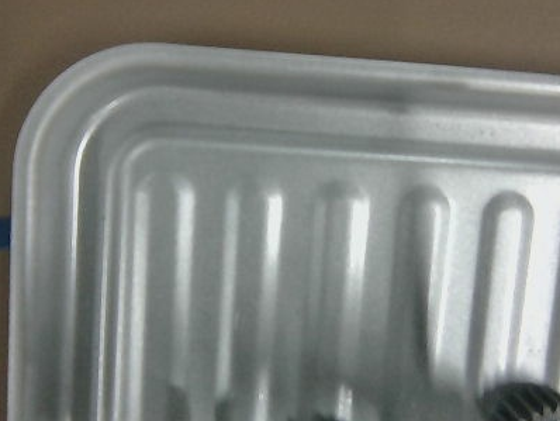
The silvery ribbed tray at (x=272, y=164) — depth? It's 6.0 inches away.
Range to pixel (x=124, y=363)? It's 6.1 inches away.
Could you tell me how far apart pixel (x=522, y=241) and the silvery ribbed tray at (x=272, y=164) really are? Just about 2.5 inches.
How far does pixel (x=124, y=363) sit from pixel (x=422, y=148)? Roughly 3.4 inches in a straight line.
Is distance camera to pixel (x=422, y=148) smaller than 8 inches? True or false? True.
